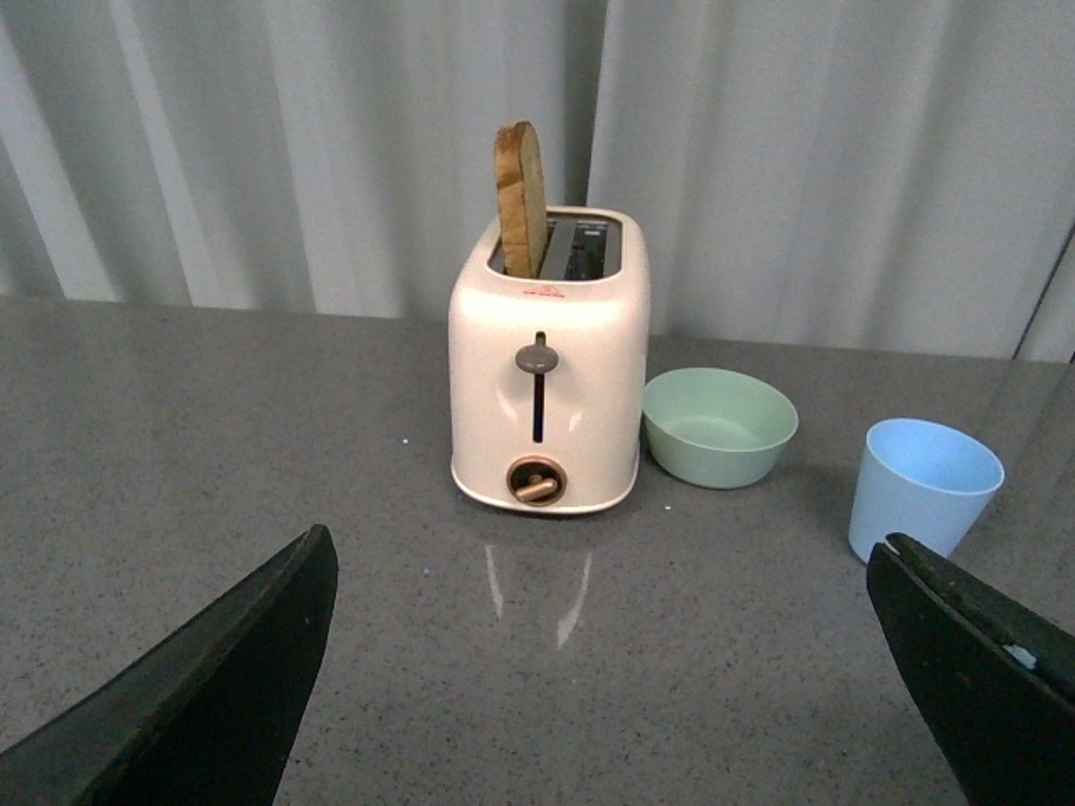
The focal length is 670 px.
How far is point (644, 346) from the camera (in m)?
0.416
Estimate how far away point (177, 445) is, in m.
0.541
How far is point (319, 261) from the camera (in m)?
0.728
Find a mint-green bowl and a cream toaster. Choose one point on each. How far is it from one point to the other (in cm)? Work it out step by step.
Mint-green bowl: pixel (723, 427), depth: about 56.4 cm
Cream toaster: pixel (546, 351), depth: about 37.6 cm
Offset across the image: about 15.8 cm
Depth offset = 56.4 - 37.6 = 18.8 cm
Distance = sqrt(offset across the image^2 + depth offset^2) = sqrt(15.8^2 + 18.8^2) = 24.6 cm
